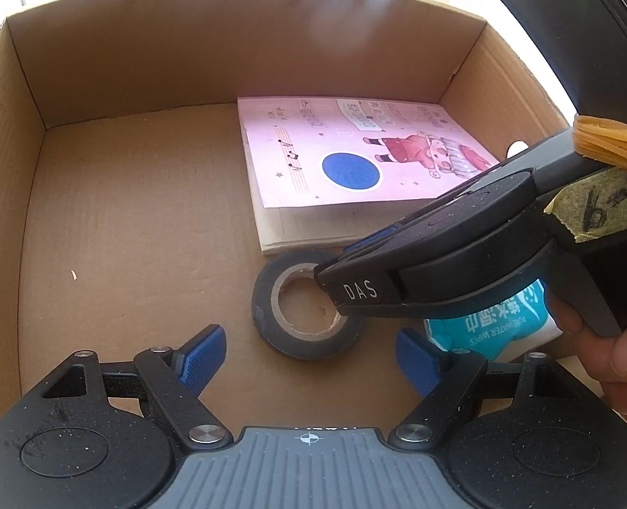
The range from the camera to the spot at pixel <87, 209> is 19.6 cm.
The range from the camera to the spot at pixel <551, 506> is 3.6 cm.
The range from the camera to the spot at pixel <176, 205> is 21.1 cm.
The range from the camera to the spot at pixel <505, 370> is 8.6 cm.
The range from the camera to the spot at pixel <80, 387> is 7.8 cm.
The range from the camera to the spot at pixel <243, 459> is 5.4 cm.
